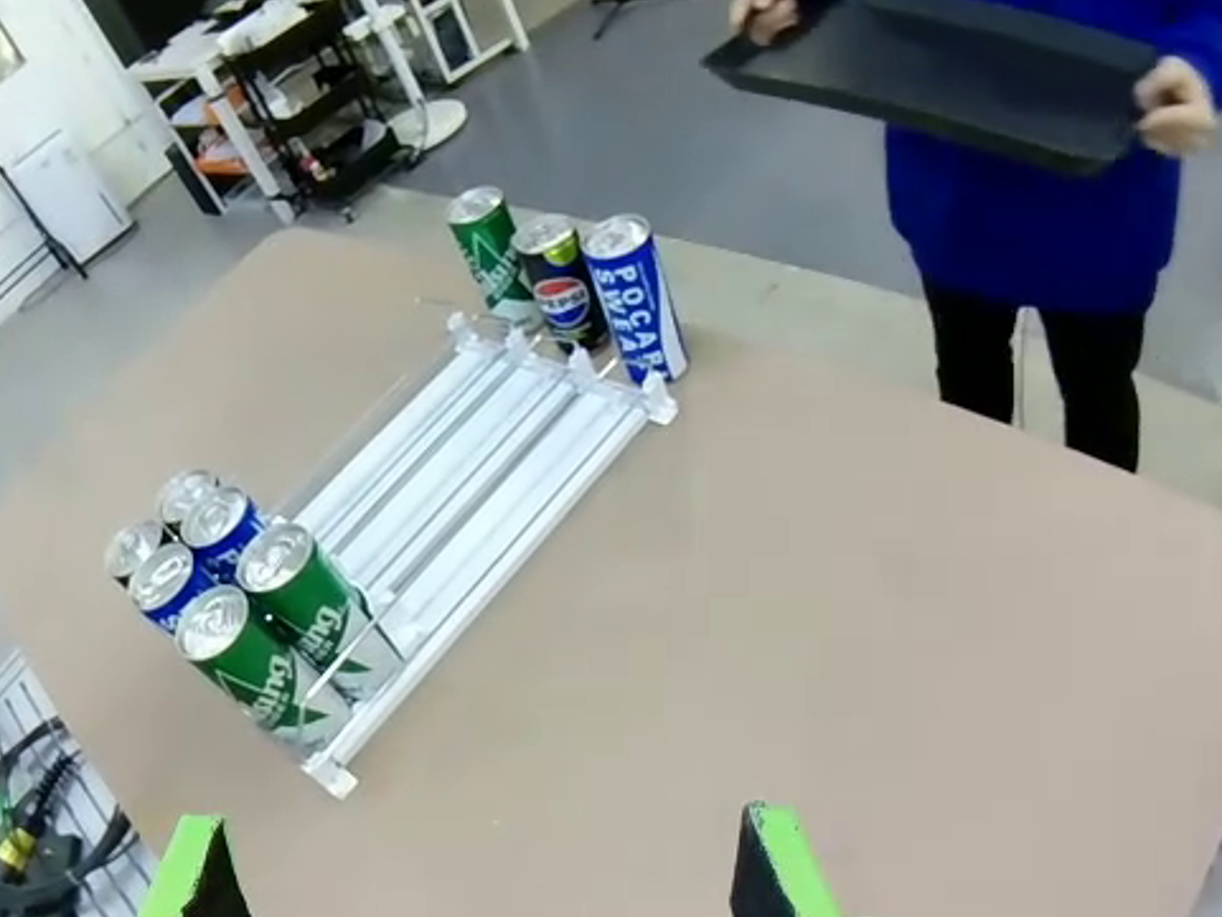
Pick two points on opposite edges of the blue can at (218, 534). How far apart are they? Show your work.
True span ≈ 5.7 cm
Endpoints: (201, 567), (242, 491)
Apparent span = √((242 − 201)² + (567 − 491)²) = 86 px
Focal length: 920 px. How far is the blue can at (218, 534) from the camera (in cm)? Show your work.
Distance = focal length × true span ÷ apparent span = 920 × 5.7 ÷ 86 = 61.0 cm
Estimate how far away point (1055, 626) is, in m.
0.479
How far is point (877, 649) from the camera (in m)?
0.516
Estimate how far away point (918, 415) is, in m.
0.606
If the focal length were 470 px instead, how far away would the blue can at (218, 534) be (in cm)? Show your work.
Distance = focal length × true span ÷ apparent span = 470 × 5.7 ÷ 86 = 31.2 cm
